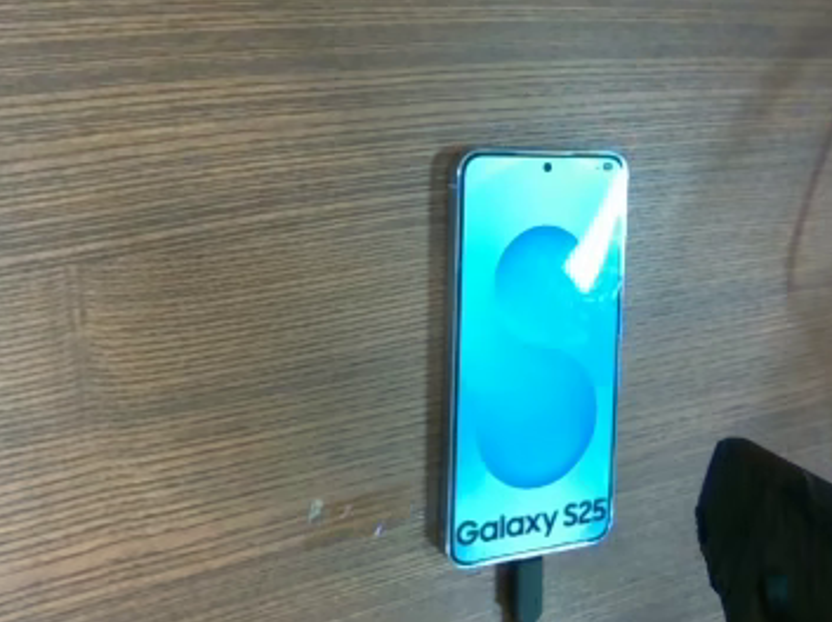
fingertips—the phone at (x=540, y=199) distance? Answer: 18.9 centimeters
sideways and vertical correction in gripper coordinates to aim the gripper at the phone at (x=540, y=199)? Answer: 7.2 centimeters right and 4.1 centimeters down
